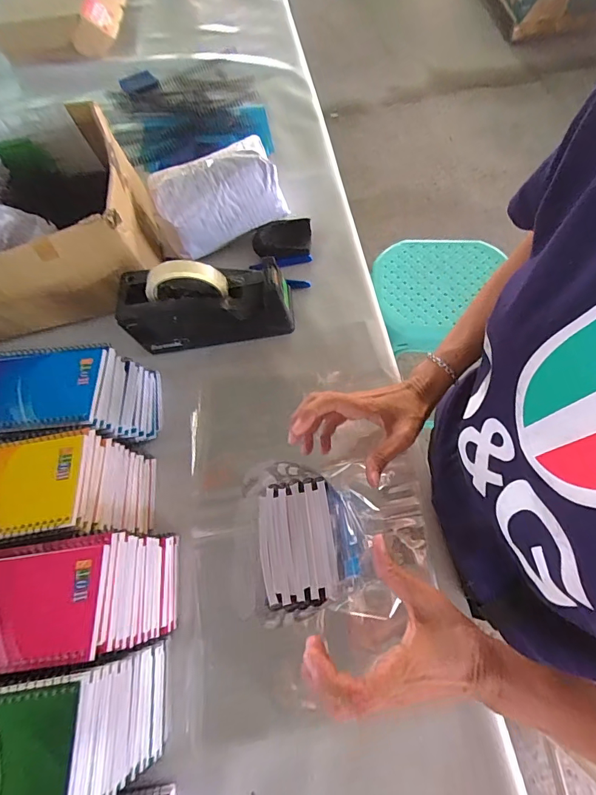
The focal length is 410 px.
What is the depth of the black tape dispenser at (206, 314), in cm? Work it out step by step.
Endpoints: (115, 314), (290, 303)
True span ≈ 22.8 cm
Span in the image = √((290 - 115)² + (314 - 303)²) = 175 px
Distance from the camera = focal length · true span / span in the image = 410 · 22.8 / 175 = 53.4 cm
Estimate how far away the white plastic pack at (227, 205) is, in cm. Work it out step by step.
Endpoints: (160, 224), (279, 179)
True span ≈ 18.8 cm
Span in the image = √((279 - 160)² + (224 - 179)²) = 127 px
Distance from the camera = focal length · true span / span in the image = 410 · 18.8 / 127 = 60.7 cm
